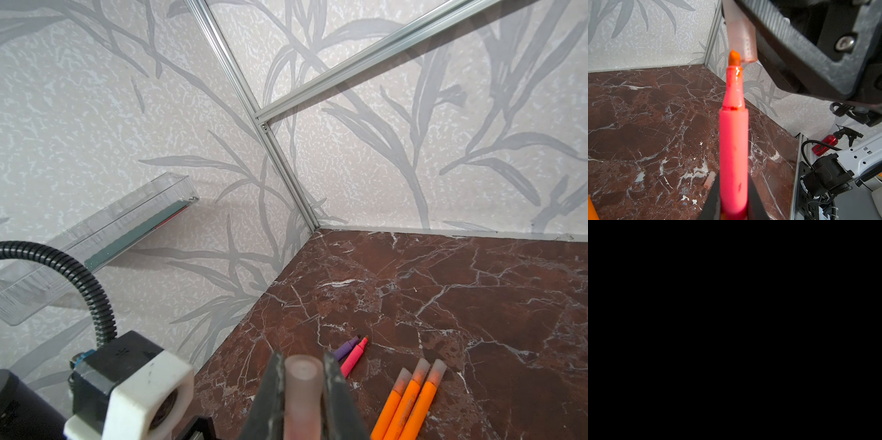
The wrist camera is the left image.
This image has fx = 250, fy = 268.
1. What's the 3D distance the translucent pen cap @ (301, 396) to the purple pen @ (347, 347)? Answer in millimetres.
About 425 mm
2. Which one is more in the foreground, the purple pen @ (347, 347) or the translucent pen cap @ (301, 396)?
The translucent pen cap
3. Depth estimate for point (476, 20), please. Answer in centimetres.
About 36.0 cm
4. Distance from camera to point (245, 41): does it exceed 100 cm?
Nope
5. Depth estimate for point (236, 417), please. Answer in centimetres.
About 46.0 cm
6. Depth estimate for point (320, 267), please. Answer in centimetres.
About 68.2 cm
